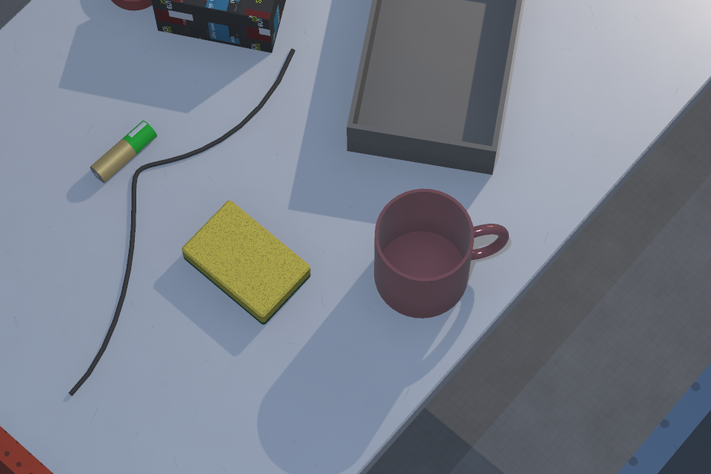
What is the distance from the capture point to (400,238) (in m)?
1.810

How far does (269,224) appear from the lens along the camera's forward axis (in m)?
1.821

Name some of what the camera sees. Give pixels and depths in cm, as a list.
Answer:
- battery [123,151]: 182.7 cm

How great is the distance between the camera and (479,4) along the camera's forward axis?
1904mm

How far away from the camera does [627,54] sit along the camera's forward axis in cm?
188.6

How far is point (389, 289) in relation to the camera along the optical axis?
1747mm

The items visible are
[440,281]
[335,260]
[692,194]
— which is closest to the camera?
[440,281]

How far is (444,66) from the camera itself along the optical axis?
6.164ft

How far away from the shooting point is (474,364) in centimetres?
275.9

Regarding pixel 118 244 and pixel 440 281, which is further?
pixel 118 244

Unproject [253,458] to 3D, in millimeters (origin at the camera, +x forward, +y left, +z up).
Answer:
(1735, 94, -204)

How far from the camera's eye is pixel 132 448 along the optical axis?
173.9 cm

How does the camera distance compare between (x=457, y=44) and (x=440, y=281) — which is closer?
(x=440, y=281)

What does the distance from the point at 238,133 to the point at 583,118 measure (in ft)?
1.117

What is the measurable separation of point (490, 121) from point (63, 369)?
0.479 meters

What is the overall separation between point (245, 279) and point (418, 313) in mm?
166

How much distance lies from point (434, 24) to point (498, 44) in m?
0.067

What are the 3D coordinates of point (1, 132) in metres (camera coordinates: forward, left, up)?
(1.858, 0.348, 0.103)
